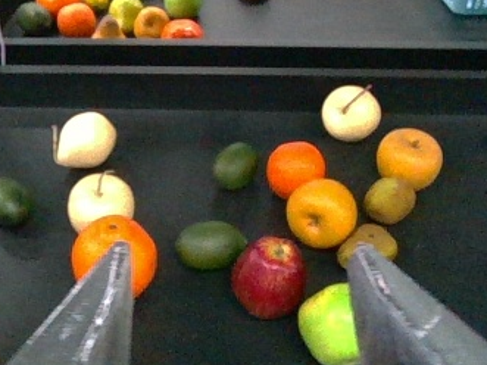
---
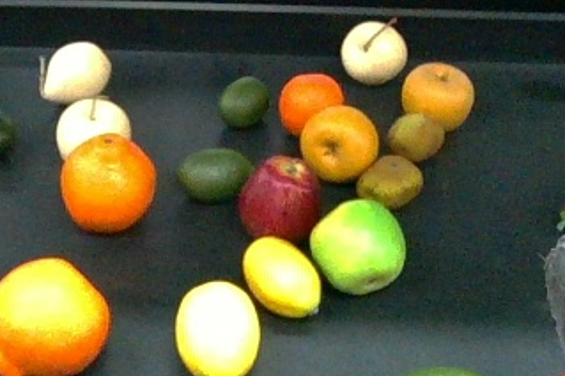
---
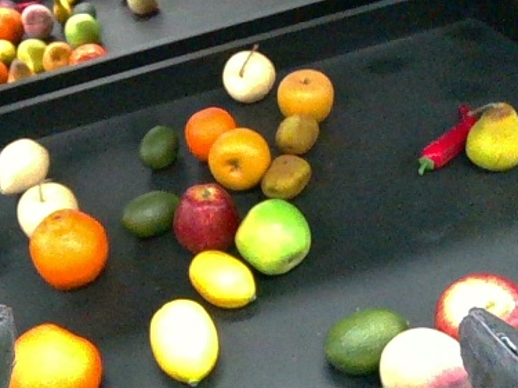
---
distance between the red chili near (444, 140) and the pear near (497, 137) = 7.1 cm.
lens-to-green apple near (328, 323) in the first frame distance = 56.5 cm.
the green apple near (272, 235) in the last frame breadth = 8.5 cm.
